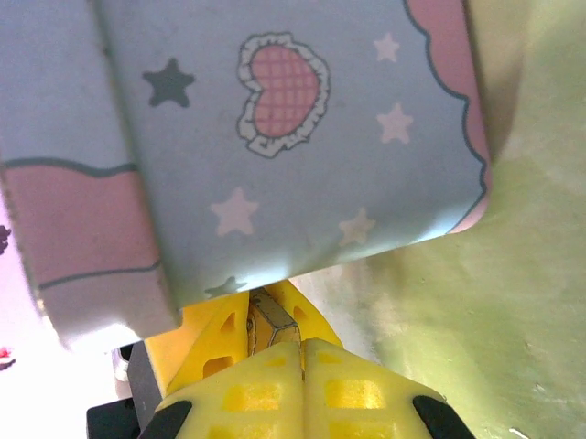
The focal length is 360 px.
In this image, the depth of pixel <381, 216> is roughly 6.2 cm.
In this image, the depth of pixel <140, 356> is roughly 11.5 cm.
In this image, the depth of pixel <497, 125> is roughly 6.4 cm.
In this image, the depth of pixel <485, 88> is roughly 6.5 cm.
